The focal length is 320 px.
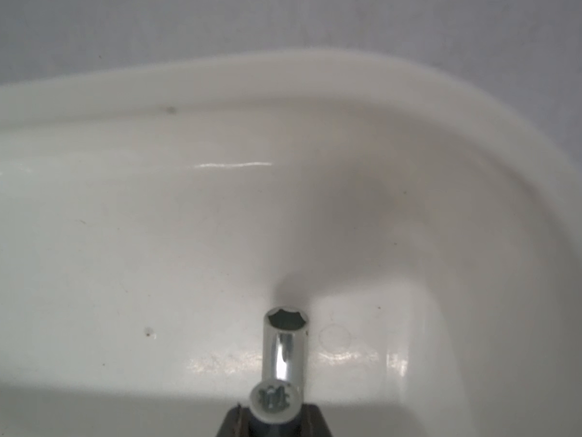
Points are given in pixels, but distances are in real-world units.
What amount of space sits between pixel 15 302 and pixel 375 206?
15.9 centimetres

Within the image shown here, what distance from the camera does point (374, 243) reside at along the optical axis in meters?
0.110

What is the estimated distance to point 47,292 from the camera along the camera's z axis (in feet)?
0.435

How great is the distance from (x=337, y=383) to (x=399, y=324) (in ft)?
0.112

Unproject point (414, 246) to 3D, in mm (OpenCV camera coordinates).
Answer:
(40, 9, 109)

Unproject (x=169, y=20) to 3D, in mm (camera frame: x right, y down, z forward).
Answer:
(-38, -58, 103)

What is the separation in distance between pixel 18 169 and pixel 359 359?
0.147 m

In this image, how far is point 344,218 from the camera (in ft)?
0.358

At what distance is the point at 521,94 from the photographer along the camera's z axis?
0.316 ft

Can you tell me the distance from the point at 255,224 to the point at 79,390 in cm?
12.1

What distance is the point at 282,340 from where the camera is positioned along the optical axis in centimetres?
11.4

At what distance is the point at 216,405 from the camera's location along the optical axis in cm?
13.7

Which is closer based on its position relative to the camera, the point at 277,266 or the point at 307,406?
the point at 307,406

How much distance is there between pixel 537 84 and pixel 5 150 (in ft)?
0.587

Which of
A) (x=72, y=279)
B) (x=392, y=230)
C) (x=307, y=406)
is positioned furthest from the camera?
(x=72, y=279)

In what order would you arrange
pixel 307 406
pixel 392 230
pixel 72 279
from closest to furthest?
pixel 307 406 → pixel 392 230 → pixel 72 279

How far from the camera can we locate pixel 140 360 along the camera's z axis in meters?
0.136

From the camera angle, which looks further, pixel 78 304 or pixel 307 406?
pixel 78 304

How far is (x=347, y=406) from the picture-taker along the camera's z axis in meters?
0.128

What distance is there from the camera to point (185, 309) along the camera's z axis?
126mm

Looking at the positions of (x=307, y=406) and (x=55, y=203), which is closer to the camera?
(x=307, y=406)

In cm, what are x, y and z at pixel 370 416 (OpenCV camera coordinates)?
(3.2, 7.5, 12.8)

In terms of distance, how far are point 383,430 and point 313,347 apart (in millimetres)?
44
